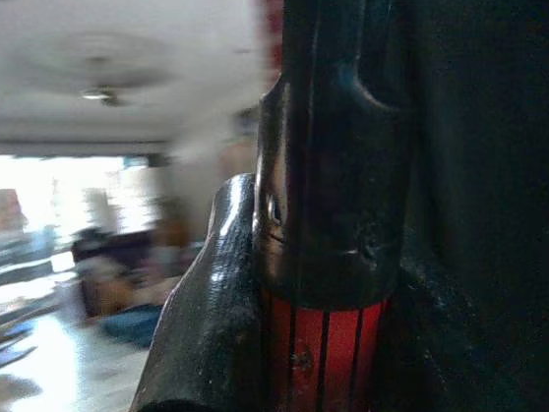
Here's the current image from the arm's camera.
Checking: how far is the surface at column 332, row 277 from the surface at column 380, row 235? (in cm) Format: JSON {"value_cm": 0.9}
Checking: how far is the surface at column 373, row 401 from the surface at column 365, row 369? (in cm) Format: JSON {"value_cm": 0.7}
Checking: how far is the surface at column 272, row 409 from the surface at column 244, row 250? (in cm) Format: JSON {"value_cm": 2.7}
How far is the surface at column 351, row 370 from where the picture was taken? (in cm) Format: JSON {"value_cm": 6.4}
